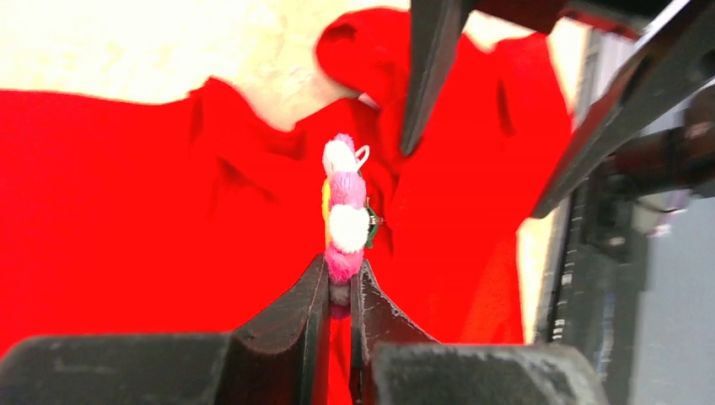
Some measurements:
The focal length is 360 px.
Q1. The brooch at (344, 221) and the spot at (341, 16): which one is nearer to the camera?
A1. the brooch at (344, 221)

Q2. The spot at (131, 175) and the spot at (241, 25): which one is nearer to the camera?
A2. the spot at (131, 175)

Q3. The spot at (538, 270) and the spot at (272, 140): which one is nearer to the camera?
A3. the spot at (272, 140)

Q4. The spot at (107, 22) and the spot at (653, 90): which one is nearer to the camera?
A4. the spot at (653, 90)

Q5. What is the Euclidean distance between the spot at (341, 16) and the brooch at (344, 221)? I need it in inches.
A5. 9.5 in

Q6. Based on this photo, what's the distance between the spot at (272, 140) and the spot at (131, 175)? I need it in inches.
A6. 3.4 in

